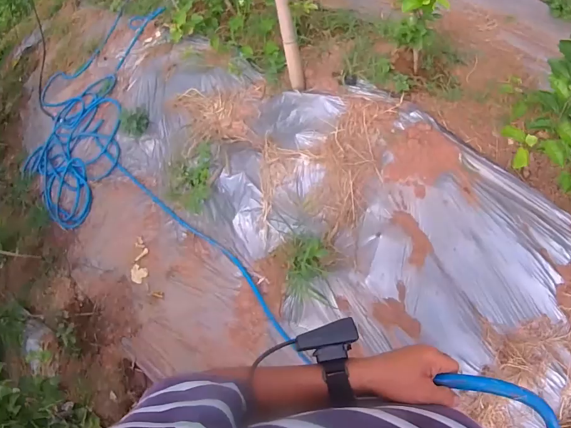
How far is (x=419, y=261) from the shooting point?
1.326m

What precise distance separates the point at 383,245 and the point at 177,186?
0.990 metres

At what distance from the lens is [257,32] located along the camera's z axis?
1.886 m

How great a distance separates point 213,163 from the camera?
1752 mm

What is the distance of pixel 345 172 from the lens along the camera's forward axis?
152.2 cm

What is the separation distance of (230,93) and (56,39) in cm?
261.2

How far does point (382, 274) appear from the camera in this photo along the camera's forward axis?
1.352 m

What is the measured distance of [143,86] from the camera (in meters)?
2.151

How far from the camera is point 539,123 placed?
1011 millimetres

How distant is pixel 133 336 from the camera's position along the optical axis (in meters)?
1.612

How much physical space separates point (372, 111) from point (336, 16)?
69.3 centimetres

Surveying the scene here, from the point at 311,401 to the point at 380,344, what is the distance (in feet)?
3.126

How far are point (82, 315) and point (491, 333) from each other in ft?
5.936

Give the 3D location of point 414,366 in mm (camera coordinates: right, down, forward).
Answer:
(142, 176, 400)

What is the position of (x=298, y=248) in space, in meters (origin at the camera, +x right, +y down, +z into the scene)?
(0.047, 0.132, 1.472)

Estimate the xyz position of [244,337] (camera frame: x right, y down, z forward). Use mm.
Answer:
(-172, 485, 1475)

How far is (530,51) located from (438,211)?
103.8 centimetres

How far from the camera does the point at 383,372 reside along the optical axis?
1.288ft
